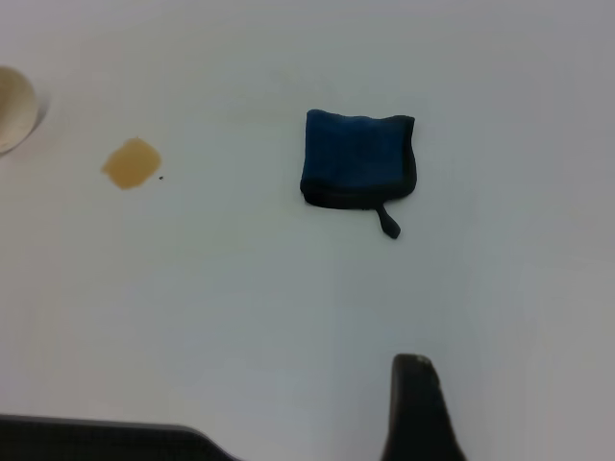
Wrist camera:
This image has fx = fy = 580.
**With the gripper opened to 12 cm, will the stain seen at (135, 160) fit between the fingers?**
yes

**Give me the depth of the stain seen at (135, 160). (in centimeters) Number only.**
60.7

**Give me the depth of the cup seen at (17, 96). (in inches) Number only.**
25.4

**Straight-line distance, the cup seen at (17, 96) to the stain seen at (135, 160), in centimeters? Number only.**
16.3

